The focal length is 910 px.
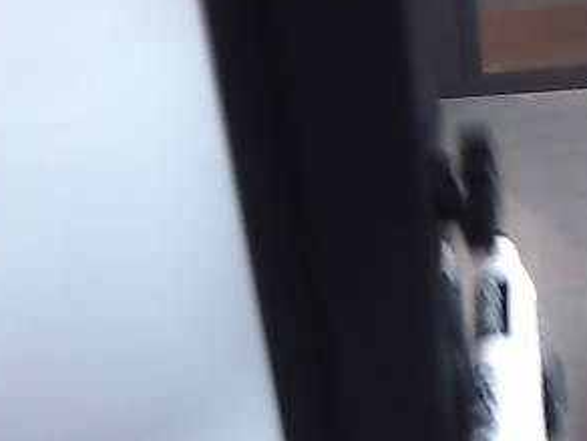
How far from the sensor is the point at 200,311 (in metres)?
0.185

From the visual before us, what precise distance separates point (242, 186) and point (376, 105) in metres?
0.037

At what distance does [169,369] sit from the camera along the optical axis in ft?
0.632

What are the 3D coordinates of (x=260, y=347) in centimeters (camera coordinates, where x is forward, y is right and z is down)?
(18.6, -0.7, 2.5)

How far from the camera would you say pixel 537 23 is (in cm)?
280.9

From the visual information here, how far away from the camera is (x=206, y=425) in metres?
0.198

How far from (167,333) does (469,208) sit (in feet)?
0.226

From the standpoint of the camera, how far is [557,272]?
190.9 centimetres

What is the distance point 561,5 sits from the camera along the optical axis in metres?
2.774

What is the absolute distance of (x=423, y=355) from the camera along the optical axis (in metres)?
0.159

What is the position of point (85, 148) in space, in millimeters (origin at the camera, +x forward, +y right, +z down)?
(172, -37, -13)

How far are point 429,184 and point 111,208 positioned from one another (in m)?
0.064

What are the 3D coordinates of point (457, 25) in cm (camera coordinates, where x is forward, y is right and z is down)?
(286.9, 52.1, -62.4)

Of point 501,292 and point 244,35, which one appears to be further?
point 501,292

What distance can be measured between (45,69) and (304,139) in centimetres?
5.2

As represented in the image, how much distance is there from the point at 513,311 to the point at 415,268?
2.46 inches

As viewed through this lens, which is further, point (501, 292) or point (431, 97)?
point (501, 292)

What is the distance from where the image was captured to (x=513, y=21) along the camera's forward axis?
2823 mm

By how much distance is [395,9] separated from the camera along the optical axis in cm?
13.2

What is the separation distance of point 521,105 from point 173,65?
2.811 meters
